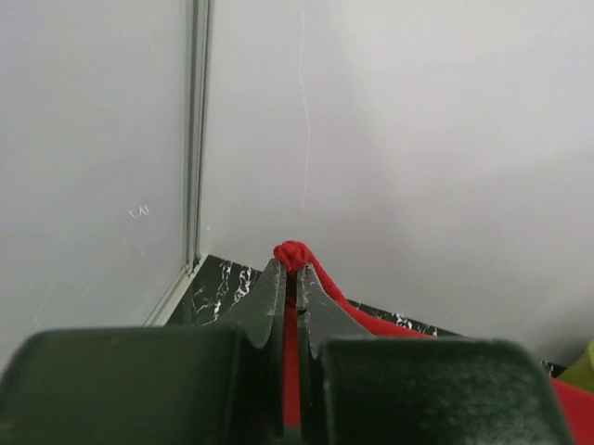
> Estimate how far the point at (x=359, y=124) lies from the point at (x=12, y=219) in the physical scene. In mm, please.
499 mm.
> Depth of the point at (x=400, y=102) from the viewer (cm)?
58.2 cm.
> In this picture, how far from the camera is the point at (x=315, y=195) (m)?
0.729 m.
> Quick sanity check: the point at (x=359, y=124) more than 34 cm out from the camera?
Yes.
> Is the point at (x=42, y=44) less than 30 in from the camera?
Yes.
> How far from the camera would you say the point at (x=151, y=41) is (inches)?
18.9 in.
